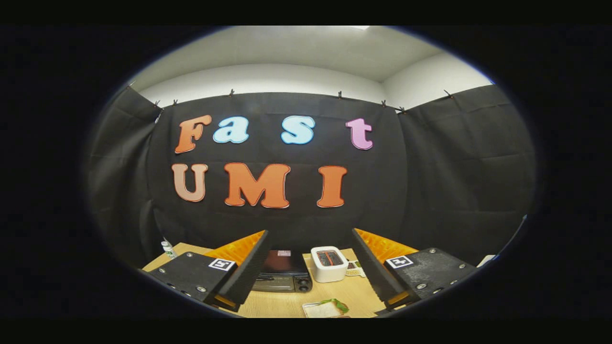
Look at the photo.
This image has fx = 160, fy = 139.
Question: From where this photo was taken, how far away is the spot at pixel [369, 95]? Reply in plain English.
Answer: About 206.7 cm.

Question: nearer the camera? the dark toaster oven at pixel [283, 276] or the spot at pixel [400, 218]
Reply in plain English.
Answer: The dark toaster oven at pixel [283, 276] is in front.

Question: How far is the spot at pixel [263, 198] from where the picture was taken? Reply in plain English.
Answer: Depth: 83.7 cm.

Question: Check which of the spot at pixel [371, 135] and the spot at pixel [298, 81] is farther from the camera. Reply in plain English.
Answer: The farther one is the spot at pixel [298, 81].

Question: Nearer to camera: the spot at pixel [215, 209], or the spot at pixel [401, 172]? Reply in plain English.
Answer: The spot at pixel [215, 209] sits closer.

Question: What is the Euclidean distance between the dark toaster oven at pixel [283, 276] and the spot at pixel [263, 198]? Reply in plain English.
Answer: 50.9 cm

